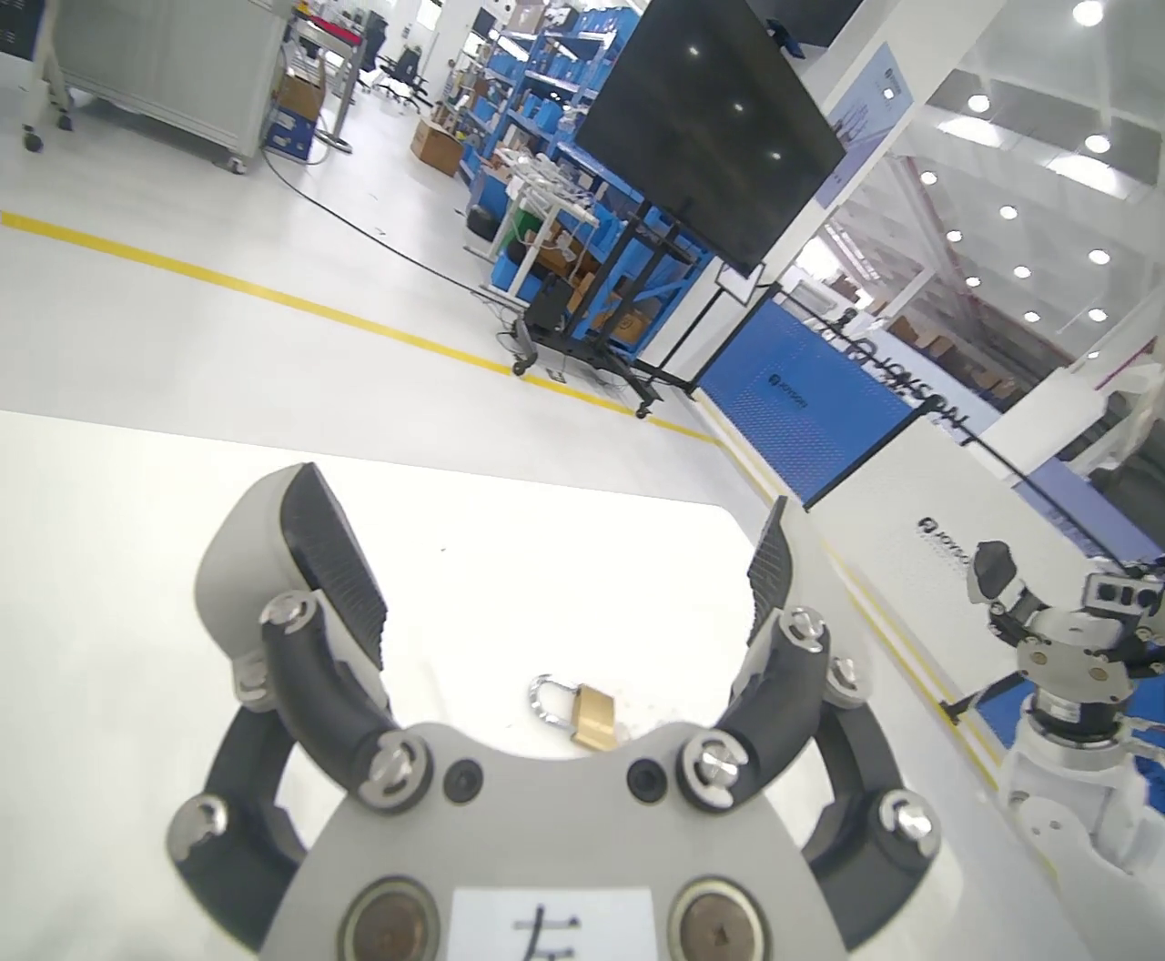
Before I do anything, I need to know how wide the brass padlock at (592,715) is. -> About 3.5 cm across.
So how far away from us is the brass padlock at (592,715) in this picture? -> The brass padlock at (592,715) sits about 33.9 cm away.
